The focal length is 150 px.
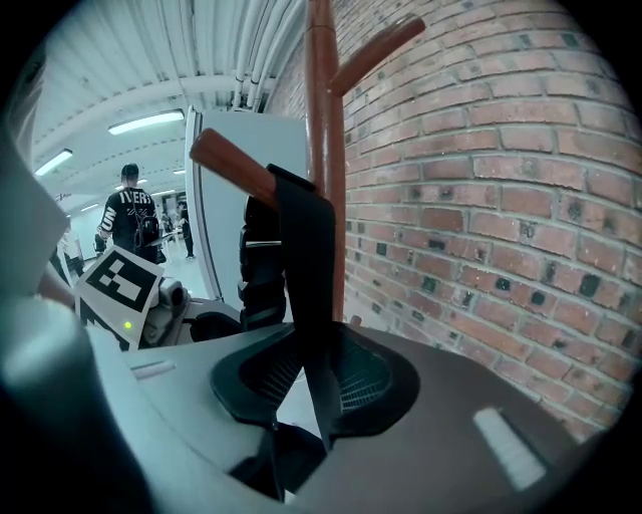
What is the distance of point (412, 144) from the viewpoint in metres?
0.306

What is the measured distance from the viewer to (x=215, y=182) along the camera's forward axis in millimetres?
493

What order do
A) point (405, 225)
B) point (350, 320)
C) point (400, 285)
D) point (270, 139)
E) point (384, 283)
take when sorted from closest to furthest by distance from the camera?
point (405, 225), point (400, 285), point (384, 283), point (270, 139), point (350, 320)

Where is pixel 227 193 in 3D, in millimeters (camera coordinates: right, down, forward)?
(-381, -248, 530)

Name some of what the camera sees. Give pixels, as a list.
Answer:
- plain strap (307, 270)

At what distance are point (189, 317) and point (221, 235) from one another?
1.765ft

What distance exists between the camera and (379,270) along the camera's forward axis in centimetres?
50.5

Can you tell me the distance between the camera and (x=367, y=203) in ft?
1.633

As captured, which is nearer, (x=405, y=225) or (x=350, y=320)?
(x=405, y=225)

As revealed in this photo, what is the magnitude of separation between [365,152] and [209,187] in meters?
0.599

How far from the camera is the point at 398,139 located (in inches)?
13.11

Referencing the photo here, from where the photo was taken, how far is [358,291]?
0.631 m

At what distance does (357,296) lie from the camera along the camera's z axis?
64.1cm

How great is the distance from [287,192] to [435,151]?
15.56 inches

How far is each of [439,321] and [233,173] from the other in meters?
0.503

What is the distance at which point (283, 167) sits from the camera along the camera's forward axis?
616 millimetres

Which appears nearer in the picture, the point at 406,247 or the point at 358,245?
the point at 406,247

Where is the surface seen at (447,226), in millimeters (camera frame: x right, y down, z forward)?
(291, -65, 287)
